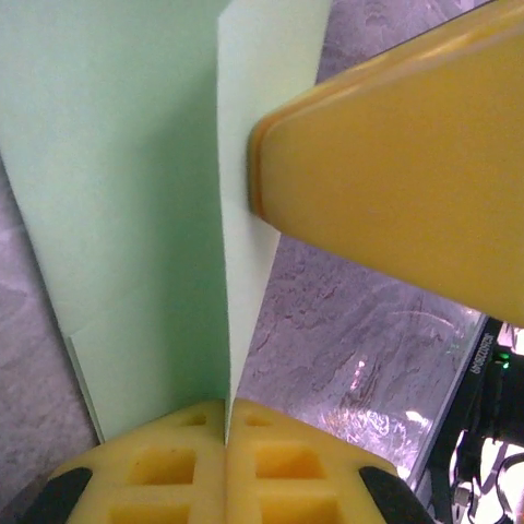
How far must the arm move sideways so the gripper is aligned with the slim pale green paper plane? Reply in plain English.
Answer:
Close to 1.5 cm to the left.
From what the wrist cam shows, up or down to be dead-on the slim pale green paper plane? Reply in plain English.
Answer:
Move the hand up.
